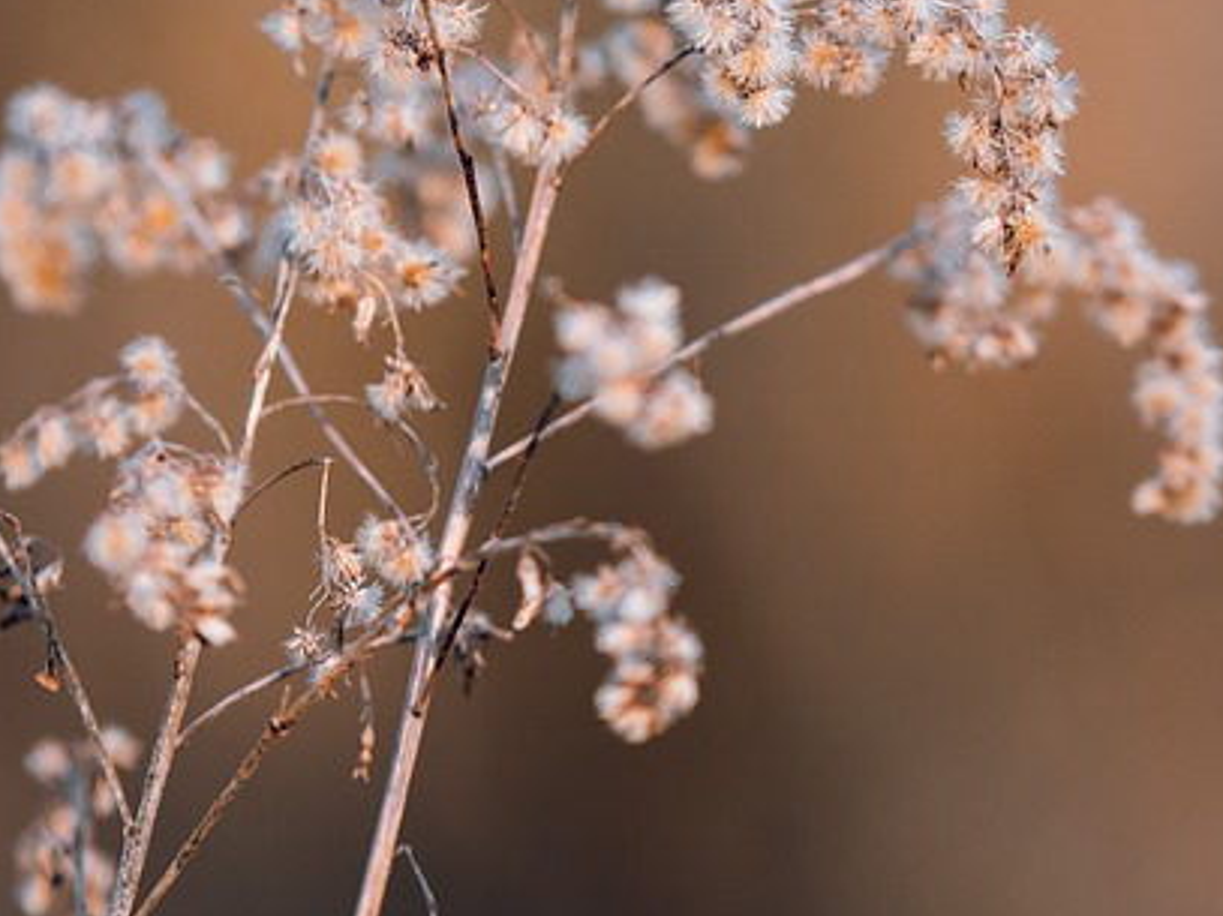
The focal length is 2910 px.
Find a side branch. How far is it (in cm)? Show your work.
Position in the image: (719, 334)
Endpoints: (488, 464), (914, 232)
Size in pixels = sqrt((914 - 488)^2 + (464 - 232)^2) = 485 px
Real size: about 5.0 cm
Depth = focal length * real size / size in pixels = 2910 * 5.0 / 485 = 30.0 cm
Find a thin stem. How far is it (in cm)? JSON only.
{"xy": [431, 638], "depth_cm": 27.9}
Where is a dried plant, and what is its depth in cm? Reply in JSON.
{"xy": [476, 196], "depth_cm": 28.1}
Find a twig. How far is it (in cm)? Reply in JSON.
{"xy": [7, 563], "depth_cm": 27.8}
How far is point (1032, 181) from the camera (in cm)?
28.2
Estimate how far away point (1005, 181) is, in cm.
28.3
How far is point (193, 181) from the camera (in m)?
0.314
